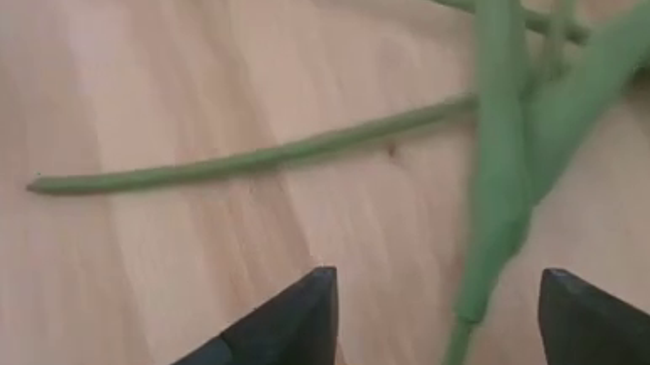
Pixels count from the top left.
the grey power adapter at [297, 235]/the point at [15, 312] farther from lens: Not in view
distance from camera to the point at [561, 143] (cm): 12
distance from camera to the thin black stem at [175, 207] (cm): Not in view
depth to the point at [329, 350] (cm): 10
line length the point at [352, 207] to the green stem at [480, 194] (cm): 3
